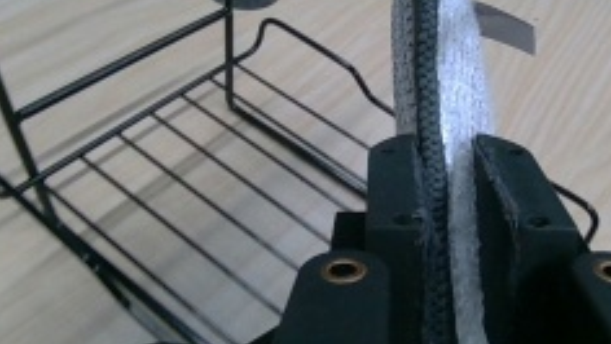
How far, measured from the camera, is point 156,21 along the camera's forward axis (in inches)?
14.16

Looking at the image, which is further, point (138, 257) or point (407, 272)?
point (138, 257)

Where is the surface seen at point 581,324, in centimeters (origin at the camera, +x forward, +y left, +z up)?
(6.4, -3.3, -1.8)

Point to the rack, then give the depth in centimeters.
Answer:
[172,161], 29.1 centimeters

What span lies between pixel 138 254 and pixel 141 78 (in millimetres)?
113

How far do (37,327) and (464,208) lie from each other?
0.20 metres

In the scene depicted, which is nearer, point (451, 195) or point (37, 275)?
point (451, 195)

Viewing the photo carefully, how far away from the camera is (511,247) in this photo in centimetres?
7.6

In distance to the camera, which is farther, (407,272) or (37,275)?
(37,275)

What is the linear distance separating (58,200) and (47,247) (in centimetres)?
2.3

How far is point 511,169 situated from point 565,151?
26.6 cm

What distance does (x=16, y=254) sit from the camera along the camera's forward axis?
0.25m

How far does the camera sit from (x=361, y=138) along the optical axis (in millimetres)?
313

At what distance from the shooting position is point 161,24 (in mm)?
358

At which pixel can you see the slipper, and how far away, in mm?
[446,174], 97 mm

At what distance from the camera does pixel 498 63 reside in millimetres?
372

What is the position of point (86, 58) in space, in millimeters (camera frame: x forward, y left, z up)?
(332, 119, 64)

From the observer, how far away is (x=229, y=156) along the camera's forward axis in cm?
29.6

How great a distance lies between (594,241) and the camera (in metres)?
0.28
